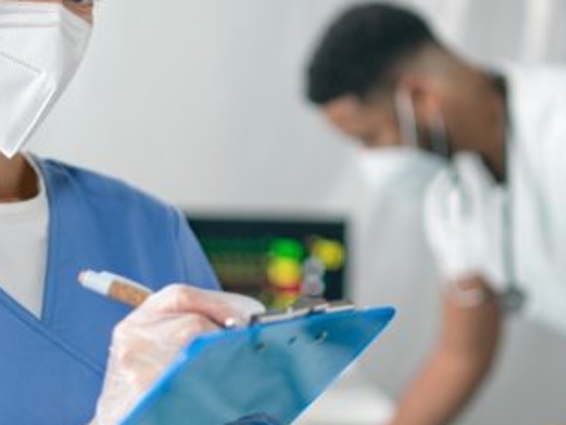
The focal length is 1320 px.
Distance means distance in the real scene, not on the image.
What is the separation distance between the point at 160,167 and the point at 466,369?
116cm

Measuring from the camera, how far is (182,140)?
3.21m

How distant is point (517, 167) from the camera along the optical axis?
2.11 metres

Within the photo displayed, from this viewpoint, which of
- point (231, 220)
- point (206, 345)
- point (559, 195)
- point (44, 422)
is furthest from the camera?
point (231, 220)

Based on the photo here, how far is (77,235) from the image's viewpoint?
3.69ft

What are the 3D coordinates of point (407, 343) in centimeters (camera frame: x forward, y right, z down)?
(343, 32, 34)

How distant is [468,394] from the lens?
227 centimetres

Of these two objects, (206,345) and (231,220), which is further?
(231,220)

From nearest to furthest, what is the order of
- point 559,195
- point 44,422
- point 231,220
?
point 44,422, point 559,195, point 231,220

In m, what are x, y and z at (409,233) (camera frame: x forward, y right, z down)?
(3.39, 0.32, 0.05)

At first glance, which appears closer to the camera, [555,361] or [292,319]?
[292,319]

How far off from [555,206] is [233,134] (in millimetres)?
1326

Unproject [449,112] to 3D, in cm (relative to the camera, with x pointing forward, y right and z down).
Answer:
(213, 27, -16)

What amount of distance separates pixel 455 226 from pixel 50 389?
1283mm

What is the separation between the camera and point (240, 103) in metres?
3.25

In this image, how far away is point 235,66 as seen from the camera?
3230 mm

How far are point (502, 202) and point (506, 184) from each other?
0.10 feet

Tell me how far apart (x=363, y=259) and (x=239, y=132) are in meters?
0.46

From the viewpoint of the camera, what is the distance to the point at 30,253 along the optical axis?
1090 millimetres

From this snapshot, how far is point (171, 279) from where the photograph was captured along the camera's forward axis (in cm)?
117

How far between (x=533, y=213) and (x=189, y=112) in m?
1.28

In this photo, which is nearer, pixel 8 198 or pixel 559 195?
pixel 8 198

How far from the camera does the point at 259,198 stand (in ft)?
10.8
